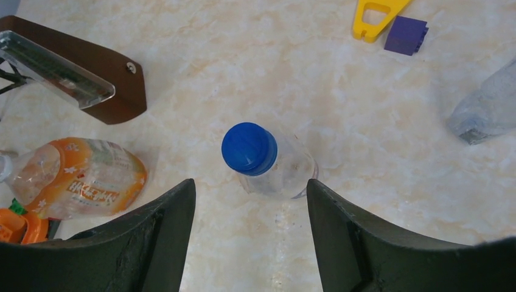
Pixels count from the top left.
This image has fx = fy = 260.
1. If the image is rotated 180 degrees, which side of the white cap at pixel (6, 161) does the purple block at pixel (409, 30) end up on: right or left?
left
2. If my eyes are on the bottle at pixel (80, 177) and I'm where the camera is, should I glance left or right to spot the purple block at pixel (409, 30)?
right
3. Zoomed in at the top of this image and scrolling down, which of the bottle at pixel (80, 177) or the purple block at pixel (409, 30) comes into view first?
the purple block
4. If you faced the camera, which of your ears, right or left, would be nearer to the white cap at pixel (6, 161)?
right
